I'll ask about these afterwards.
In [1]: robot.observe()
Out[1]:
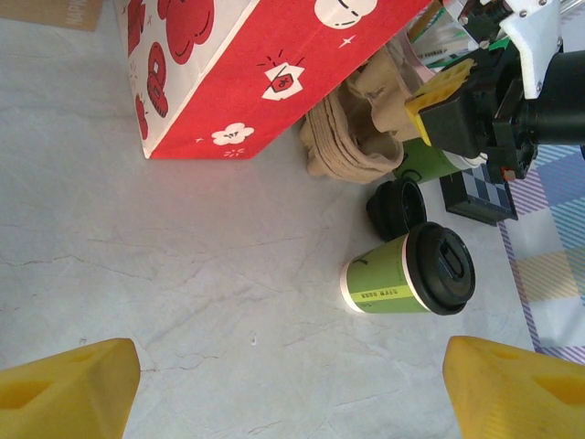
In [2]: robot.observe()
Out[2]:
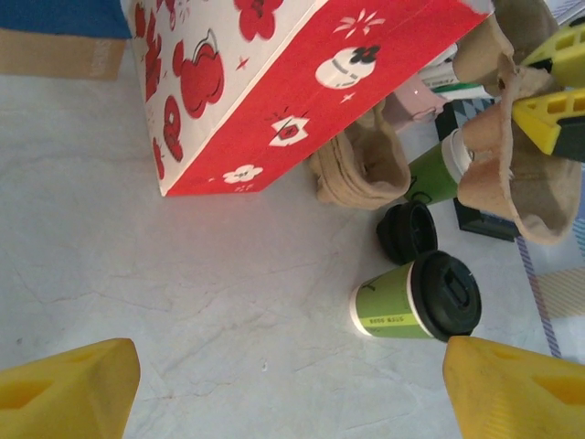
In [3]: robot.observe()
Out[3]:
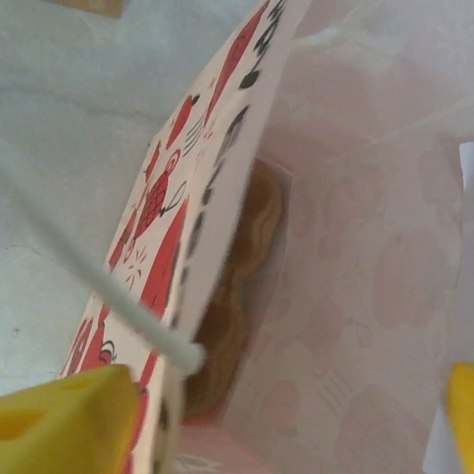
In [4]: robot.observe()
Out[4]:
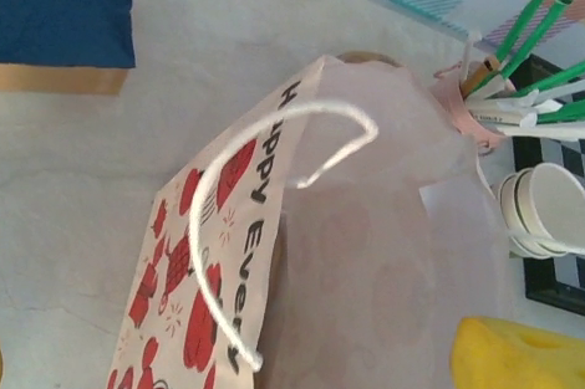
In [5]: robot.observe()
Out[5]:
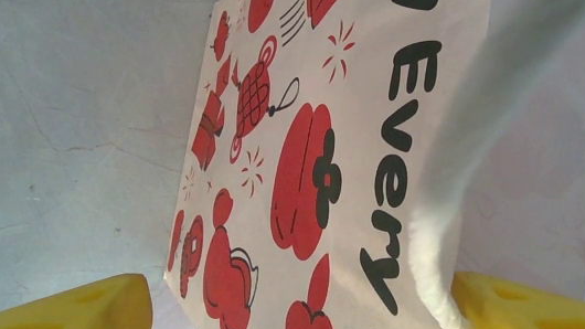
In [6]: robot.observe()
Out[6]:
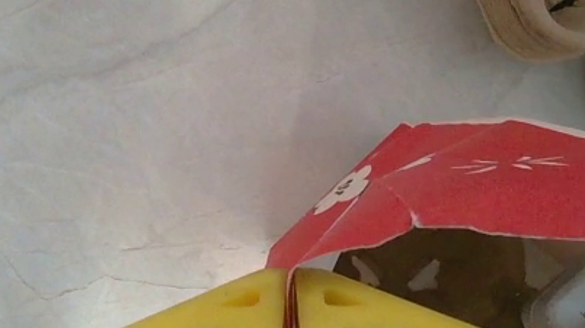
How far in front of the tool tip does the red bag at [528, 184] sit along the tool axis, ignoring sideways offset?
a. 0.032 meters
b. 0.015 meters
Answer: b
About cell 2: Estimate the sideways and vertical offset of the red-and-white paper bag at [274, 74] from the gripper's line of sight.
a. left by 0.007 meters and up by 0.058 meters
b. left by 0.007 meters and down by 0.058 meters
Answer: a
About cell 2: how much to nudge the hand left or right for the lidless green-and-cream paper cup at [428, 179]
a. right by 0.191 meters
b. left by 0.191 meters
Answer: a
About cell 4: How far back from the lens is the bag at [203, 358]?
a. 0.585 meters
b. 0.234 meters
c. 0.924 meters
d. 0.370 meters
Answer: b
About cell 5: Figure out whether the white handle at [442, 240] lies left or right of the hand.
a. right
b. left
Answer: a
